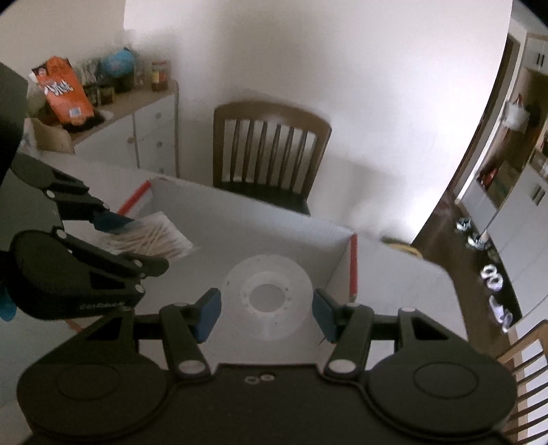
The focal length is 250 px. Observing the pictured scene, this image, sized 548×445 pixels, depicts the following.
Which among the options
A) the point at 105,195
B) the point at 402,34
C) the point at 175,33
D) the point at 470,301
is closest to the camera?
the point at 105,195

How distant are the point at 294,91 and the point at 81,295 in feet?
3.256

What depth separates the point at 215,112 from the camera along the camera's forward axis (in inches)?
33.47

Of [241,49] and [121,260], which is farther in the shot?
[241,49]

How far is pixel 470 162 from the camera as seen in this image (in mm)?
2016

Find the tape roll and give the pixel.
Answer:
(268, 297)

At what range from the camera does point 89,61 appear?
0.671 m

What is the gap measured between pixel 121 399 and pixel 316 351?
0.291 meters

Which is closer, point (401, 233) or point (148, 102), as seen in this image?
point (148, 102)

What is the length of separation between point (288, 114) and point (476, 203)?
226.1cm

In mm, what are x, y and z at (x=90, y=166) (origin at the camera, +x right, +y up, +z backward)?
(-425, 161, -489)

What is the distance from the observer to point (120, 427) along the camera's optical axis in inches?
1.22

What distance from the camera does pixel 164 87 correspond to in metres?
0.897

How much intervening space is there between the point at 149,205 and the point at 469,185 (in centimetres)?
293.3

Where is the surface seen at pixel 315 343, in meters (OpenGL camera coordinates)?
(0.060, -0.140, -0.299)

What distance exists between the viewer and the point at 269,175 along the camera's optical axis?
1.081 metres

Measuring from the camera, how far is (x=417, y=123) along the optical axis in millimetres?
817

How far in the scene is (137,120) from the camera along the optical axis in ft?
2.516
